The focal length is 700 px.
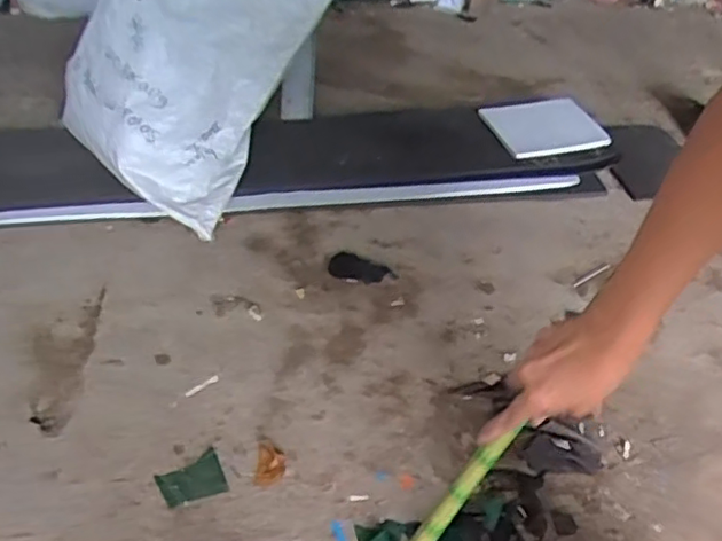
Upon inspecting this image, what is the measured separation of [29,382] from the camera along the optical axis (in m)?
1.07

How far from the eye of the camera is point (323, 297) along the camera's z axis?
1260mm

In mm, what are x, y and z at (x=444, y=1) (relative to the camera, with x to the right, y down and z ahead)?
(284, -919, 2405)

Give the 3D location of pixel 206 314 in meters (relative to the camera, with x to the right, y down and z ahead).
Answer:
(-0.265, 0.076, 1.208)

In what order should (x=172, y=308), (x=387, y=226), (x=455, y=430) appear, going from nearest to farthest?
(x=455, y=430), (x=172, y=308), (x=387, y=226)

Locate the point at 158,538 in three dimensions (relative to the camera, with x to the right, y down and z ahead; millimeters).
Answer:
(-266, 351, 924)

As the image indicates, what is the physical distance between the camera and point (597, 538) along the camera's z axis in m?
0.97

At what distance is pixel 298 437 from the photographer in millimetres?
1044

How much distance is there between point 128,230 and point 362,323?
1.605 feet

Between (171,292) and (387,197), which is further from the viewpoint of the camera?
(387,197)

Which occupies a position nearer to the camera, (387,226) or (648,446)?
(648,446)

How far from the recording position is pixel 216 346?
1.15 meters

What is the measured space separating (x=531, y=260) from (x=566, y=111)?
1.817 ft

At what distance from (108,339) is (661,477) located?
887 millimetres

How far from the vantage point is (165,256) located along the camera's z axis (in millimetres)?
1296

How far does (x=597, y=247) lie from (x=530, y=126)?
1.425ft

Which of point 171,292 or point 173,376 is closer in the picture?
point 173,376

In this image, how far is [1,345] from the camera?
3.669ft

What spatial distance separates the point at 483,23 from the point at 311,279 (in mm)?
1332

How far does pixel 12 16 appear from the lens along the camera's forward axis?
78.31 inches

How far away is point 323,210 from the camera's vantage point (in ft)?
4.69

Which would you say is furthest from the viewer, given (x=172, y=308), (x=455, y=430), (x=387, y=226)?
(x=387, y=226)

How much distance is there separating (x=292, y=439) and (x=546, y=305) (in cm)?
54.9
